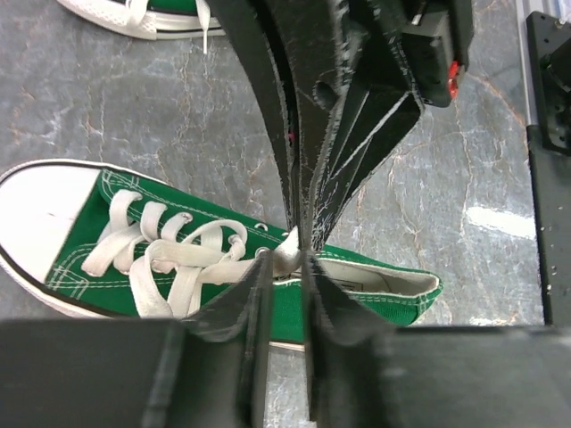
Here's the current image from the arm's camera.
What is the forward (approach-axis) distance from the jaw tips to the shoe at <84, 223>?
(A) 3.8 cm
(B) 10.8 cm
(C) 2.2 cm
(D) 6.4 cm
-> (A) 3.8 cm
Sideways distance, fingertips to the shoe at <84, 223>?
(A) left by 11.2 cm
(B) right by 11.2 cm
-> (A) left by 11.2 cm
